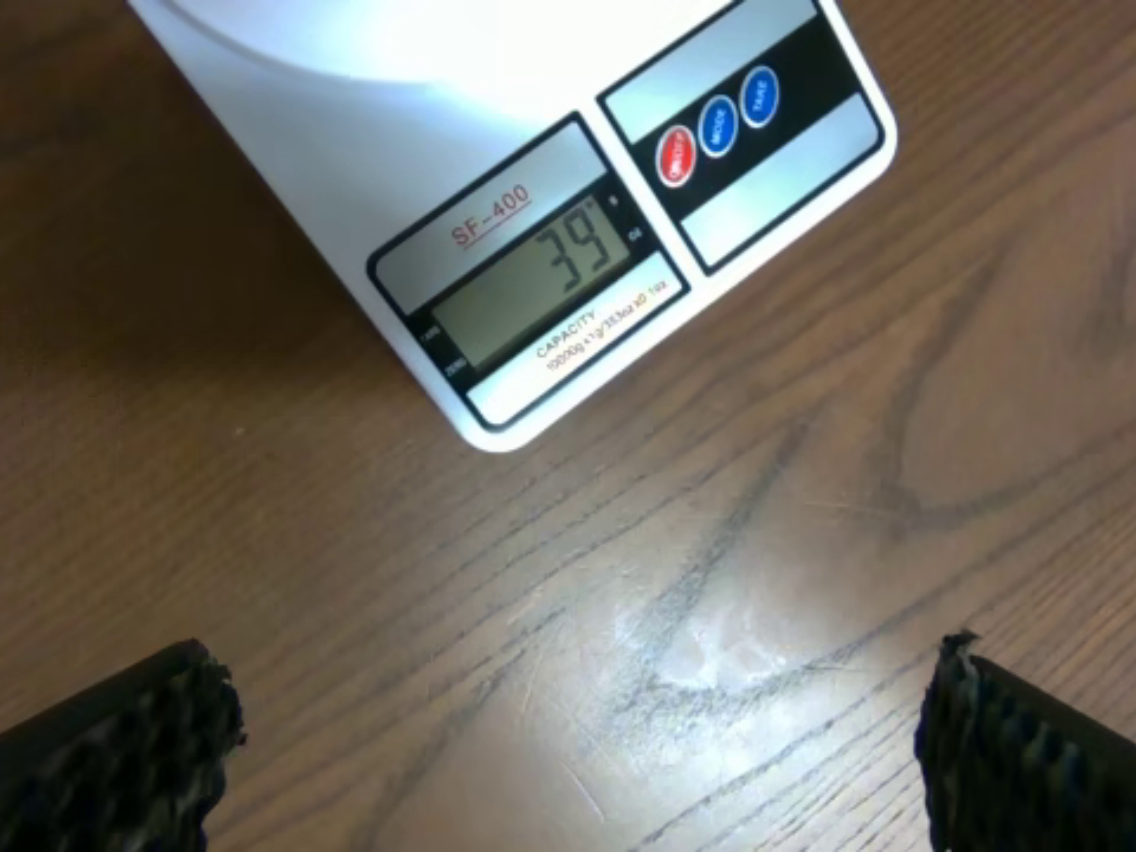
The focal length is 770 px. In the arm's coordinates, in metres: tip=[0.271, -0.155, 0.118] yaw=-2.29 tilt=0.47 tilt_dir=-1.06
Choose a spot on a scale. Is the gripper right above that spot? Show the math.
Scale: at (543, 164)
Going straight down, the gripper lands at: (504, 539)
Offset right in the picture ≈ 0.007 m
Offset up in the picture ≈ 0.099 m
Picture right, in the arm's axes = (cos(yaw), sin(yaw)) = (cos(-2.29), sin(-2.29)) = (-0.659, -0.752)
Picture up, in the arm's axes = (-sin(yaw), cos(yaw)) = (0.752, -0.659)
Move = offset right · picture right + offset up · picture up = 0.007 · (-0.659, -0.752) + 0.099 · (0.752, -0.659) = (0.070, -0.071) m
New position = tip + move = (0.271, -0.155) + (0.070, -0.071) = (0.341, -0.226) m
Distance to move = √(0.070² + (-0.071)²) = 0.100 m
Lined up (within 0.02 m)? 0.100 ≥ 0.02, so no
